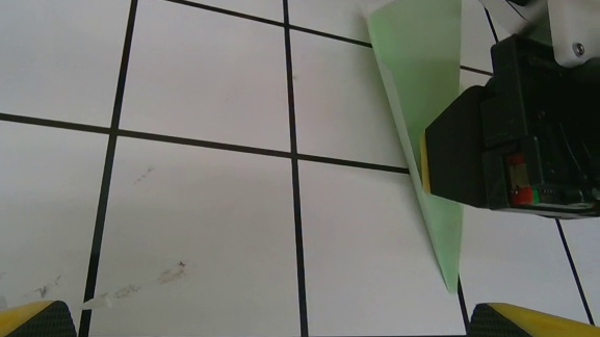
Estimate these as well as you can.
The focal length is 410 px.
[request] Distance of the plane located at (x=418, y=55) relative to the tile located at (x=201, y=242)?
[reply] Close to 21.0 cm.
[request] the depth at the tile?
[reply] Looks like 20.1 cm.
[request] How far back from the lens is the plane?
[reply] Somewhere near 29.9 cm.
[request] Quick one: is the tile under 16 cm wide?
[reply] yes
